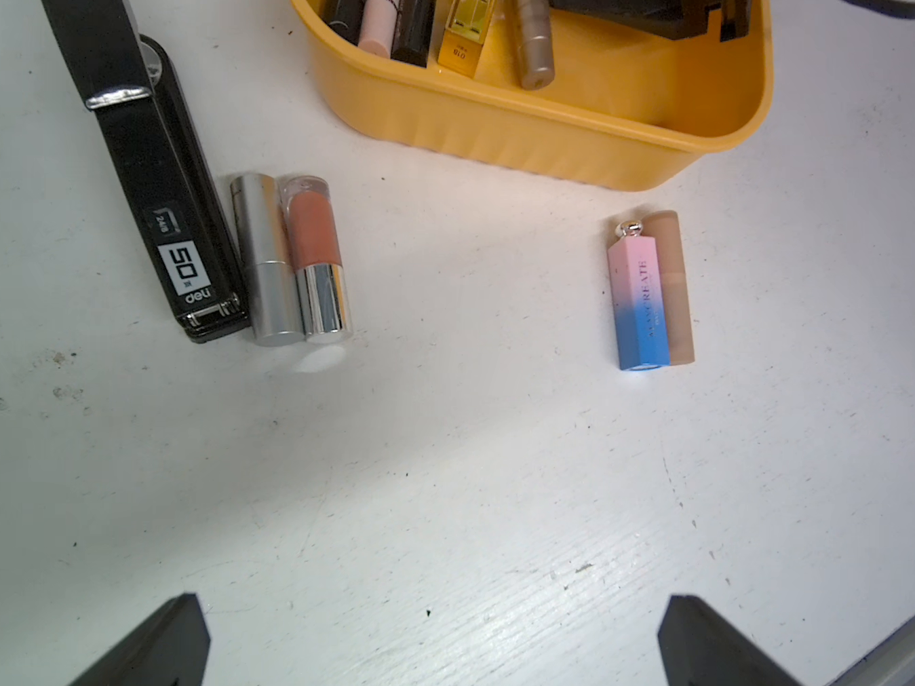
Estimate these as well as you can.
Q1. The gripper must shift which way to line up with the champagne-coloured lipstick at column 531, row 39, left or right? Reply in plain English.
A1. Right, that's it.

Q2. From the gripper's perspective, how far above or below its aim is the orange-yellow storage box at column 544, row 144 (millimetres)? A rough figure will do. Reply in plain English.
A2. Target offset 75mm up.

Q3. To center the black stapler at column 152, row 172 on the gripper's axis, what sideways and vertical motion is required (millimetres)? A rough figure will do. Reply in plain English.
A3. Adjust 119mm left and 69mm up.

Q4. Forward distance along the approach axis, fingertips to the black stapler at column 152, row 172 (millimetres)? A rough figure will do. Reply in plain English.
A4. Looks like 134mm.

